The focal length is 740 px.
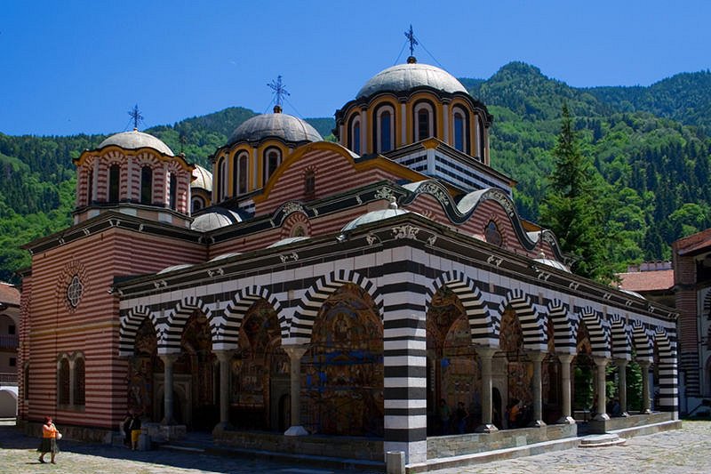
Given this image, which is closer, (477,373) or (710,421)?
(477,373)

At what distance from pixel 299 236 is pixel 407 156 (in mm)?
4714

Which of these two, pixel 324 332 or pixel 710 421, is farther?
pixel 710 421

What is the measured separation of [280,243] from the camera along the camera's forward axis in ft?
56.6

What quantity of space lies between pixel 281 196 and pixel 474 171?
6.63m

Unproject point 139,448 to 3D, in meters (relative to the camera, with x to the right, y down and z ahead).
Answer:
(-5.37, 5.25, 18.27)

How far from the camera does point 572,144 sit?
117 feet

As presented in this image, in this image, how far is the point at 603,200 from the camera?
36.8 meters

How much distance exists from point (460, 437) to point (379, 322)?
3665 millimetres

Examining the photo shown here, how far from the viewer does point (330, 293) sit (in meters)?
15.3

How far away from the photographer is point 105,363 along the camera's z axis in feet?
67.3

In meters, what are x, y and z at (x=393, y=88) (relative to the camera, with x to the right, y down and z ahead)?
(1.25, -4.89, 24.25)

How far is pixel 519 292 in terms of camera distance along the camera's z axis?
55.9 ft

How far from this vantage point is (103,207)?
22953mm

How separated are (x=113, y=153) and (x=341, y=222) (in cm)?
867

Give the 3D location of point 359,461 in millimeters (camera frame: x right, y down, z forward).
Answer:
(74, 4169, 13641)

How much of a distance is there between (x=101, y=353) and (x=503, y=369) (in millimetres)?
11305

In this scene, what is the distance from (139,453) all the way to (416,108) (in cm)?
1341

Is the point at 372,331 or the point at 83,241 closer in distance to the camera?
the point at 372,331

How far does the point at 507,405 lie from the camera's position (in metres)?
20.4

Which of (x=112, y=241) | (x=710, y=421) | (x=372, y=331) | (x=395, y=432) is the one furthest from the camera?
(x=710, y=421)

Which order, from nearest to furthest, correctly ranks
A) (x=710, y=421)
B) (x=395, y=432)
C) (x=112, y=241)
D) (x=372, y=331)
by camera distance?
1. (x=395, y=432)
2. (x=372, y=331)
3. (x=112, y=241)
4. (x=710, y=421)

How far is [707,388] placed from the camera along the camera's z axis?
3384 centimetres
